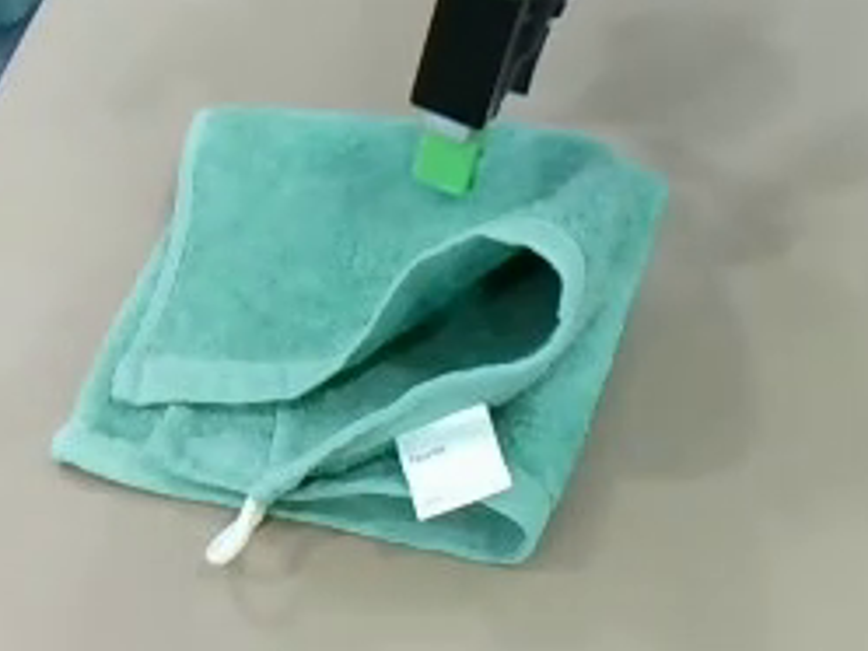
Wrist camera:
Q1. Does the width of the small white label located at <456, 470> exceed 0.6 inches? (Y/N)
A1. Y

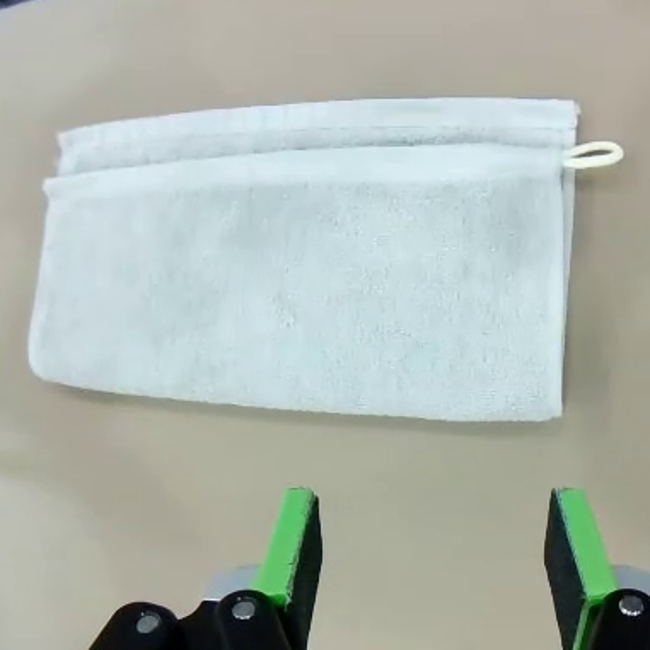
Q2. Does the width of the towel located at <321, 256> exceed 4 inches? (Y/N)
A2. Y

